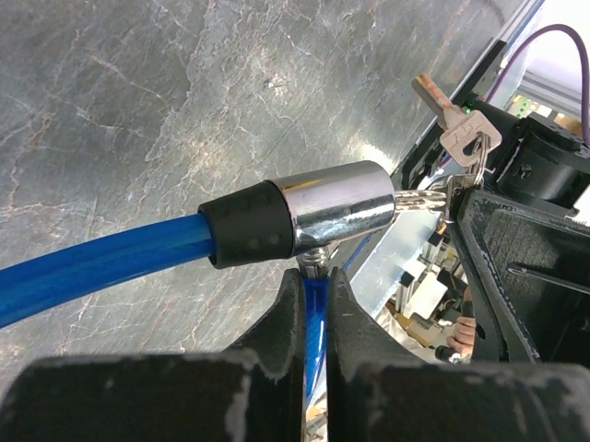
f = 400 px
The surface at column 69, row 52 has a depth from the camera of 0.102 m.
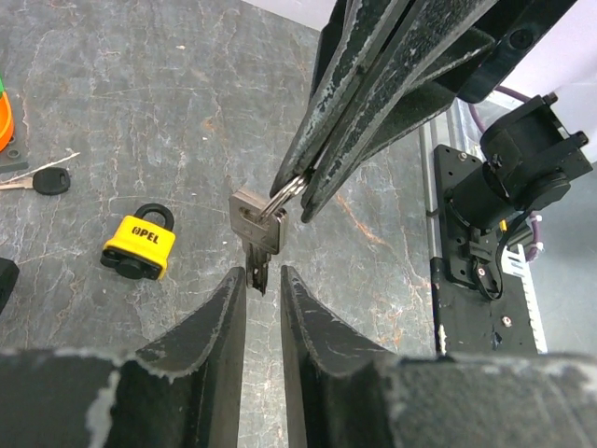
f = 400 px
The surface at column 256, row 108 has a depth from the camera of 0.469 m.
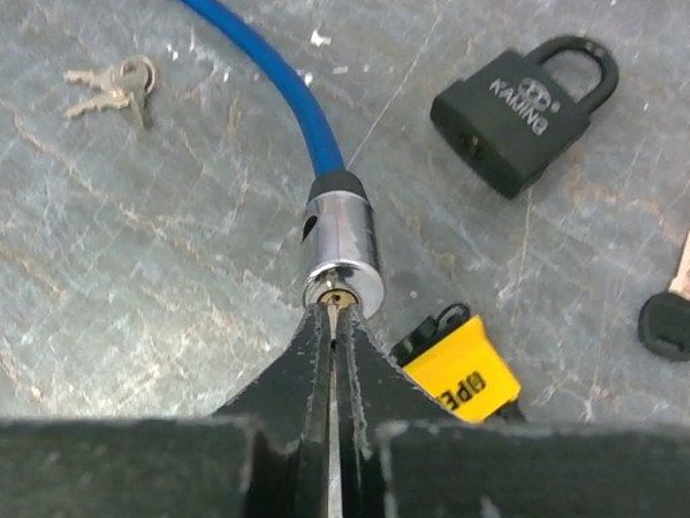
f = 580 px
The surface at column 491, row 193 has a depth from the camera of 0.272 m.
